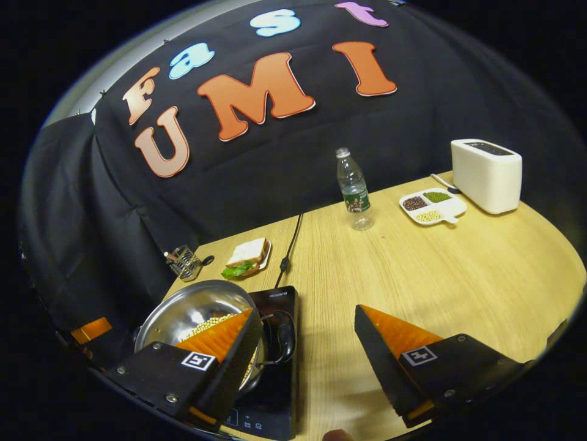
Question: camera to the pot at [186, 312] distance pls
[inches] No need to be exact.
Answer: Somewhere near 12 inches.

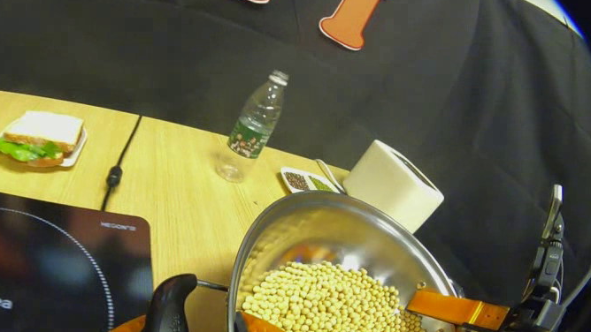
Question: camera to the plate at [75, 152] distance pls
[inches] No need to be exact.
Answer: Somewhere near 13 inches.

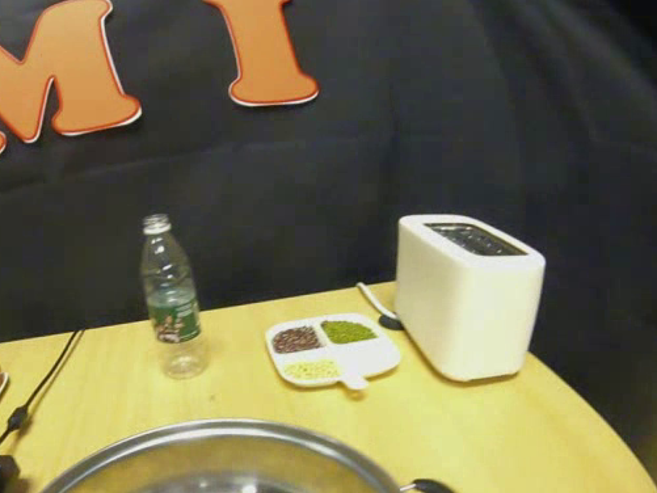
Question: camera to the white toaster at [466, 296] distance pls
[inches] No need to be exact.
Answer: Somewhere near 16 inches.

